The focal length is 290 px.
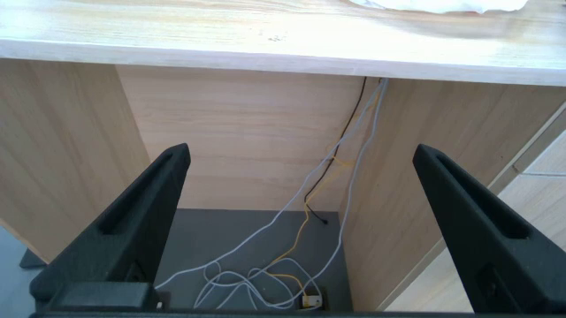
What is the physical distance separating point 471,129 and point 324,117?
19.51 inches

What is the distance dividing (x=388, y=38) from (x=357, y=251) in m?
0.87

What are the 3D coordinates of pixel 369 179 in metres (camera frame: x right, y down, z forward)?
(0.280, 0.050, 0.955)

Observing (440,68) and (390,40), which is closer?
(440,68)

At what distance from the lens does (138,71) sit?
833 millimetres

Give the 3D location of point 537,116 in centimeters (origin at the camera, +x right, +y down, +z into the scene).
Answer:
(32.4, -6.1, 37.7)

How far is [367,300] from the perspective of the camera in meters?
0.95

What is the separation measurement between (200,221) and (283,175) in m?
0.43

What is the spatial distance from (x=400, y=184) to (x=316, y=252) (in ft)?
1.87

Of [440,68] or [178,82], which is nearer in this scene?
[440,68]

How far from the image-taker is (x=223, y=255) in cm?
117.9

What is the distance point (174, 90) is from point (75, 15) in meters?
0.58

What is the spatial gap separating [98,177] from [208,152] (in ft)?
1.22

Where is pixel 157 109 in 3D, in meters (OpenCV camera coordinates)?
(-0.389, -0.170, 0.928)

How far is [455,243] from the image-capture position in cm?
10.6

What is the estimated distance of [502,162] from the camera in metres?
0.43

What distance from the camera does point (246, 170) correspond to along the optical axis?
1.13 m

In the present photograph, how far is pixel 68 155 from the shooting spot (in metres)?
0.65

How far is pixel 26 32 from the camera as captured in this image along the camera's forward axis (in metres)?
0.26

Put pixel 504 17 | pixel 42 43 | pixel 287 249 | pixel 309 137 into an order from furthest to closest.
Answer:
pixel 287 249 → pixel 309 137 → pixel 504 17 → pixel 42 43

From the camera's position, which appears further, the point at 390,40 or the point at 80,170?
the point at 80,170

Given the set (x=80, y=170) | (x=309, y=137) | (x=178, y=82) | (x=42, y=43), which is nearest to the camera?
(x=42, y=43)

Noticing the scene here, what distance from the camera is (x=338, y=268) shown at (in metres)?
1.17
